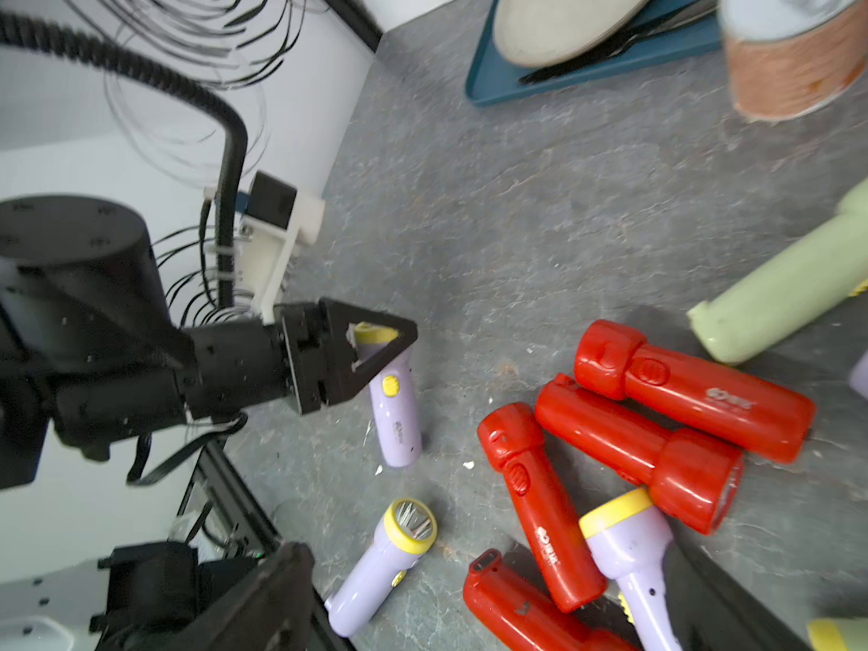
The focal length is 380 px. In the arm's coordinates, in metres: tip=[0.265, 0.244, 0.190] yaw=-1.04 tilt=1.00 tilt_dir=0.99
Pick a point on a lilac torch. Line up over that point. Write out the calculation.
Lilac torch: at (391, 385)
Where the gripper would land: (644, 537)
Offset right in the picture ≈ -0.181 m
Offset up in the picture ≈ 0.101 m
Picture right, in the arm's axes = (cos(yaw), sin(yaw)) = (cos(-1.04), sin(-1.04)) = (0.506, -0.862)
Picture up, in the arm's axes = (-sin(yaw), cos(yaw)) = (0.862, 0.506)
Move = offset right * picture right + offset up * picture up = -0.181 * (0.506, -0.862) + 0.101 * (0.862, 0.506) = (-0.005, 0.207) m
Goal = tip + move = (0.265, 0.244) + (-0.005, 0.207) = (0.260, 0.451) m
Distance to move = sqrt((-0.005)^2 + 0.207^2) = 0.207 m
Lined up before moving (within 0.02 m)? 0.207 >= 0.02, so no
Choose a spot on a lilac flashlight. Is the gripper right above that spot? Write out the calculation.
Lilac flashlight: at (406, 526)
Where the gripper would land: (644, 537)
Offset right in the picture ≈ -0.187 m
Offset up in the picture ≈ 0.001 m
Picture right, in the arm's axes = (cos(yaw), sin(yaw)) = (cos(-1.04), sin(-1.04)) = (0.506, -0.862)
Picture up, in the arm's axes = (-sin(yaw), cos(yaw)) = (0.862, 0.506)
Move = offset right * picture right + offset up * picture up = -0.187 * (0.506, -0.862) + 0.001 * (0.862, 0.506) = (-0.094, 0.162) m
Goal = tip + move = (0.265, 0.244) + (-0.094, 0.162) = (0.171, 0.406) m
Distance to move = sqrt((-0.094)^2 + 0.162^2) = 0.187 m
Lined up (within 0.02 m)? 0.187 >= 0.02, so no
